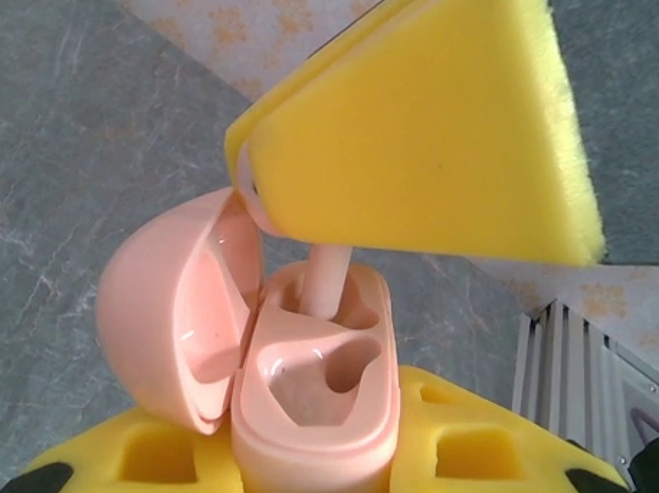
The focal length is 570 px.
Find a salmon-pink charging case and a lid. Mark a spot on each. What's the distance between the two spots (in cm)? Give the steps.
Salmon-pink charging case: pixel (205, 342), depth: about 6.8 cm
Lid: pixel (179, 289), depth: about 6.2 cm
Gap in the image plane: about 0.8 cm
Depth gap = 6.8 - 6.2 = 0.6 cm
Straight-line distance = sqrt(gap in the image plane^2 + depth gap^2) = sqrt(0.8^2 + 0.6^2) = 1.0 cm
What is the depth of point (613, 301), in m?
0.666
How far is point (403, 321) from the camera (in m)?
0.523
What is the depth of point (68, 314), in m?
0.365
